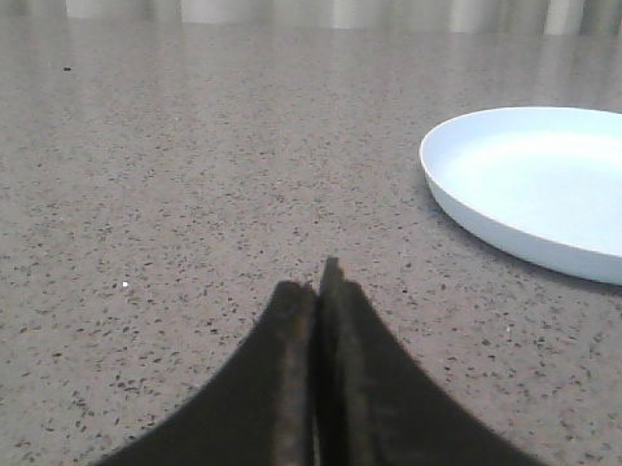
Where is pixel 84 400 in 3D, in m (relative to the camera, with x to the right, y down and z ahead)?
(-0.072, 0.053, 0.209)

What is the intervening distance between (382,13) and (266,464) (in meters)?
0.707

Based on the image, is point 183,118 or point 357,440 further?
point 183,118

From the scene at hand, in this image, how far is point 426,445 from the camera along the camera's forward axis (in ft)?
0.229

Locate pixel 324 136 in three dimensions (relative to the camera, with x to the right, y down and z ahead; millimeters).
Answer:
(9, -64, 415)

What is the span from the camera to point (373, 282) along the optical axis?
0.268 m

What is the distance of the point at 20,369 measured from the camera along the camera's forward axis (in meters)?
0.221

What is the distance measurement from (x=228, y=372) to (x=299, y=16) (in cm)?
69.0

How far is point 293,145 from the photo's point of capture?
40.1cm

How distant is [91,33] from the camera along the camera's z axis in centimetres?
67.1

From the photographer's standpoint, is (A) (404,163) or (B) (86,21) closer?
(A) (404,163)

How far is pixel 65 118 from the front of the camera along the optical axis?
43.7cm

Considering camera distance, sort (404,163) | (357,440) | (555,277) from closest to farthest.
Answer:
(357,440), (555,277), (404,163)

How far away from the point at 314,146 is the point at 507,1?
430 mm

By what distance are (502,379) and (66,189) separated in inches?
9.47

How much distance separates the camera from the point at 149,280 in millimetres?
268

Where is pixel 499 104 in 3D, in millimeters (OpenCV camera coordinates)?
(146, -100, 484)

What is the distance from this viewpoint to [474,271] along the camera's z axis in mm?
277

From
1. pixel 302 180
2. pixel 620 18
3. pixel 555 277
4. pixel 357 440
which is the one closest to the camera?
pixel 357 440

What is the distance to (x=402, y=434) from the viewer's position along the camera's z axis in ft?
0.236

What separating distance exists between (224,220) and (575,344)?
0.165 m

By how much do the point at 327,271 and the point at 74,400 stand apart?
12.0 centimetres

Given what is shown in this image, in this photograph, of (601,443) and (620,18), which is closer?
(601,443)
